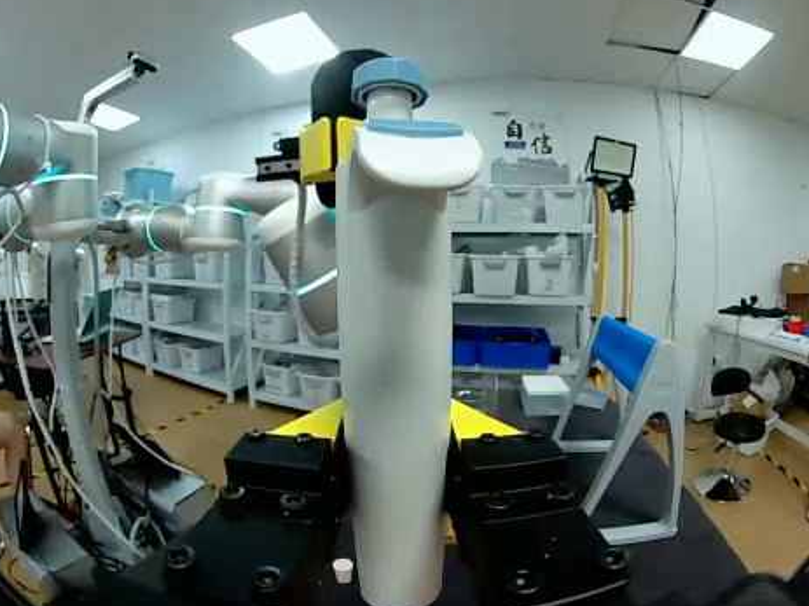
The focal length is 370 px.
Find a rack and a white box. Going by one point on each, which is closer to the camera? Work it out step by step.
Rack: at (235, 341), depth ≈ 289.5 cm
White box: at (493, 271), depth ≈ 203.9 cm
Compare the depths: 203.9 < 289.5
Answer: white box
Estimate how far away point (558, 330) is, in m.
2.493
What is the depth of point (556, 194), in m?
2.024
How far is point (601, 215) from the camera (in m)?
1.835
